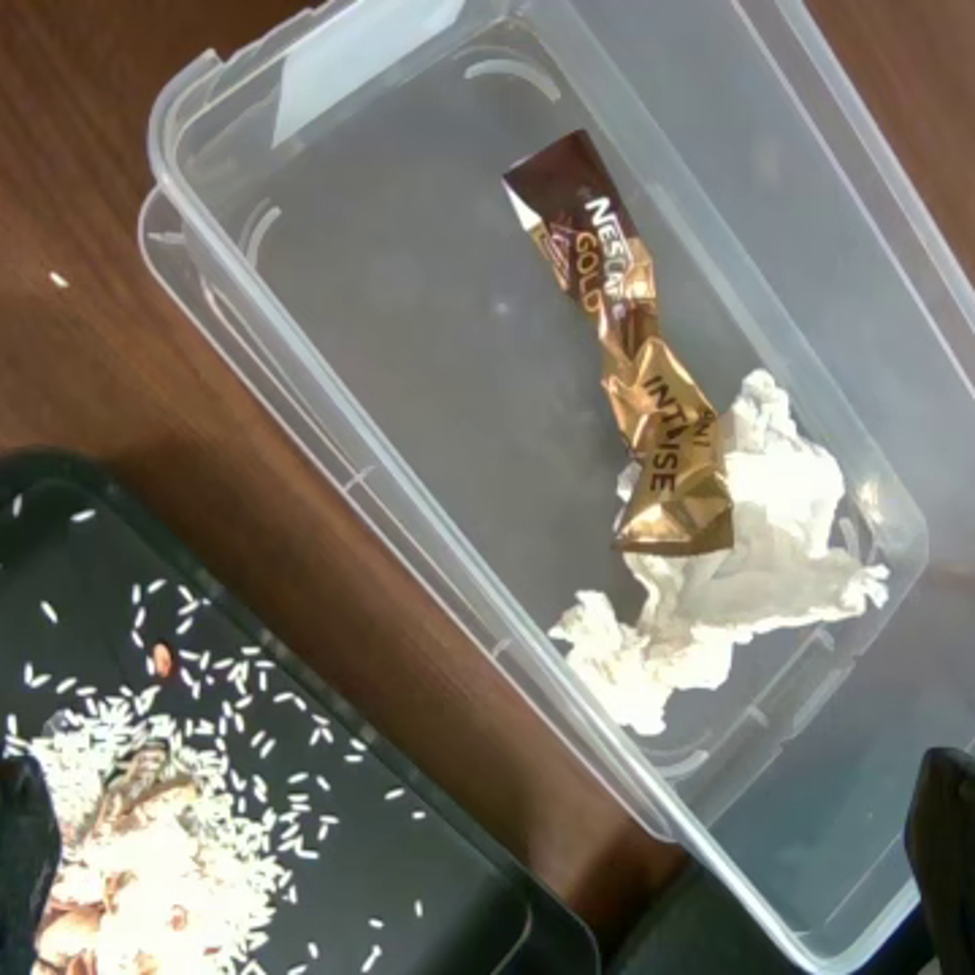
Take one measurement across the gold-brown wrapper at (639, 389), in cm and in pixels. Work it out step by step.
Physical size ≈ 15.3 cm
Opposite edges: (563, 140), (691, 557)
Size in the image = √((691 - 563)² + (557 - 140)²) = 436 px
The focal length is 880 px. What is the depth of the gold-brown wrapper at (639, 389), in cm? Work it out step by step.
Distance = focal length · physical size / size in the image = 880 · 15.3 / 436 = 30.9 cm
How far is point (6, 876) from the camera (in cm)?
8.5
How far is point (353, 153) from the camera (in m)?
0.314
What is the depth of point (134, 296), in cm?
29.5
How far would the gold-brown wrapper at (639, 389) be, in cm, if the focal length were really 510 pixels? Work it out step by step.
Distance = focal length · physical size / size in the image = 510 · 15.3 / 436 = 17.9 cm
